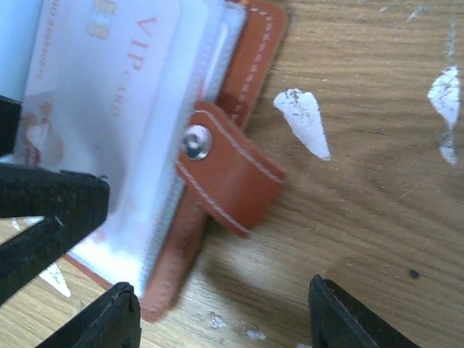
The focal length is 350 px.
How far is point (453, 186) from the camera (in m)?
0.083
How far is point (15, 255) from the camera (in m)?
0.085
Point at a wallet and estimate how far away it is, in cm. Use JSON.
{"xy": [149, 62], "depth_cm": 9.8}
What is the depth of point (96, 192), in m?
0.095
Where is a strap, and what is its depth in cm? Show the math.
Position in the image: (235, 183)
Edges: (195, 195), (250, 141)
Apparent size = sqrt((250 - 195)^2 + (195 - 141)^2) = 77 px
Real size ≈ 2.1 cm
Depth = focal length * real size / apparent size = 350 * 2.1 / 77 = 9.5 cm
